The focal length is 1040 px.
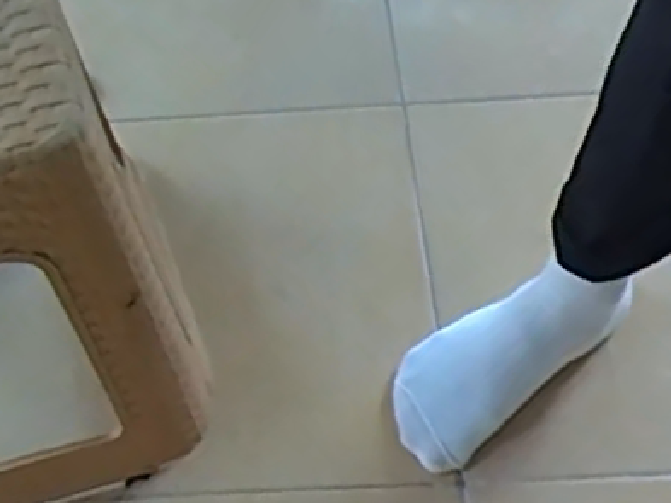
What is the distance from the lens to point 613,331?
2.953 feet

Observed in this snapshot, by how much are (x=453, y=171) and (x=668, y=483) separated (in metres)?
0.34

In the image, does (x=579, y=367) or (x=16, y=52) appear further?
(x=579, y=367)

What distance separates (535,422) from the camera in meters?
0.86

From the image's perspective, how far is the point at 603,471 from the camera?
0.85 metres

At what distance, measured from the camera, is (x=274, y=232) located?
981 mm

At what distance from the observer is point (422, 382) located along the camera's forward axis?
865 mm

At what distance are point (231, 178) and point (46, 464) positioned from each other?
351mm

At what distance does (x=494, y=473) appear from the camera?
0.83 meters

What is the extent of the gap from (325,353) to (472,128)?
0.28m

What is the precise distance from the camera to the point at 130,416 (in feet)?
2.42

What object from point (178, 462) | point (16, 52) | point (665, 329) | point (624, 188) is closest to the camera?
point (16, 52)

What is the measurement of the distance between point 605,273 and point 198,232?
1.209 feet

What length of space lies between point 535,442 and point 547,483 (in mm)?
35

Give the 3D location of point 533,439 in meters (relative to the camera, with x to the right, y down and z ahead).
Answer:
(0.157, 0.150, 0.854)

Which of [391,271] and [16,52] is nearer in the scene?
[16,52]

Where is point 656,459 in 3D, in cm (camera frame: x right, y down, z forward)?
(25.3, 16.5, 85.6)

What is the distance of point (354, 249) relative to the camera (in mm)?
967

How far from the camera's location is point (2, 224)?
58.3 cm

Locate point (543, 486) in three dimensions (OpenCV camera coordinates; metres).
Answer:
(0.161, 0.183, 0.834)

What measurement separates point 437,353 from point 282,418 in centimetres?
14.0

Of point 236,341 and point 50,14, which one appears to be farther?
point 236,341

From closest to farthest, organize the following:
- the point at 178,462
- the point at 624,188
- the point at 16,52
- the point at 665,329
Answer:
the point at 16,52, the point at 624,188, the point at 178,462, the point at 665,329
